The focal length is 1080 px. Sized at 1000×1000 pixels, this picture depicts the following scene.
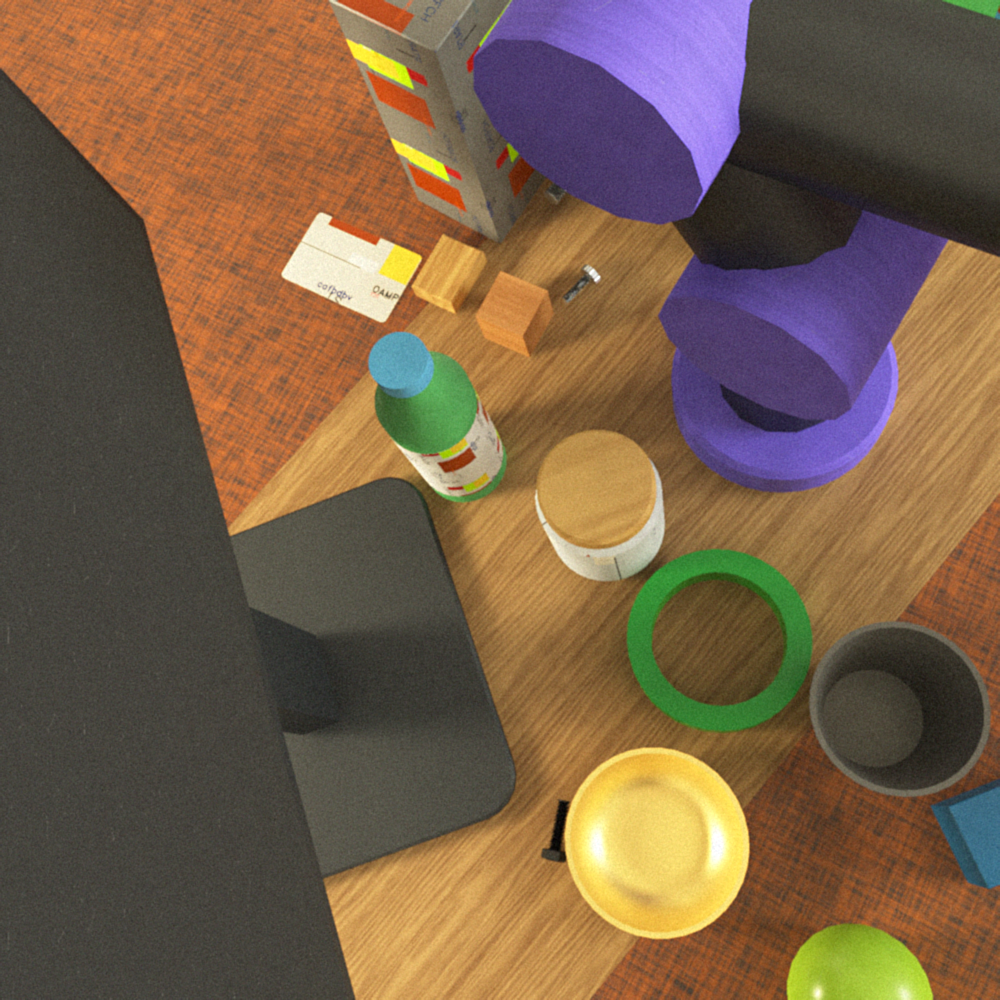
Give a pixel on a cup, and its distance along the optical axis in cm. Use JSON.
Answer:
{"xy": [900, 709], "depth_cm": 60.4}

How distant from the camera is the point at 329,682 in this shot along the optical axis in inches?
25.79

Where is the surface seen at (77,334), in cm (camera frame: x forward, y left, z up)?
(44.8, 17.6, 6.9)

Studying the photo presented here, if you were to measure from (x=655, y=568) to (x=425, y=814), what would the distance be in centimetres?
19.9

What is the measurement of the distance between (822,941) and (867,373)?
0.286 metres

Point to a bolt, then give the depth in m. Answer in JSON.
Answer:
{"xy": [585, 279], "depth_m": 0.699}

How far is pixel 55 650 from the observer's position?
0.337 metres

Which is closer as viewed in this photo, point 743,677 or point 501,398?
point 743,677

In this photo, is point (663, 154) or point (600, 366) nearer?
point (663, 154)

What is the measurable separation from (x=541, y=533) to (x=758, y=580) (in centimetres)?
13.5

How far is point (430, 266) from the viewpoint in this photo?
71.2cm

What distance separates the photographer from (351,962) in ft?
2.037

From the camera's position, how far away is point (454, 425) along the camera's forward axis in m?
0.567

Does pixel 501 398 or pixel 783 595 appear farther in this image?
pixel 501 398

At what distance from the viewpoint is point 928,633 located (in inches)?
21.20

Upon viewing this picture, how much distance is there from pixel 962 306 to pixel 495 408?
29.5cm

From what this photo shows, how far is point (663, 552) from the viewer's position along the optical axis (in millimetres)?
653

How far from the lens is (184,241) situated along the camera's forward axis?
76.8 centimetres

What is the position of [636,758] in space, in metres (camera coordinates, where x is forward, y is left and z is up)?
(0.604, -0.076, -0.145)
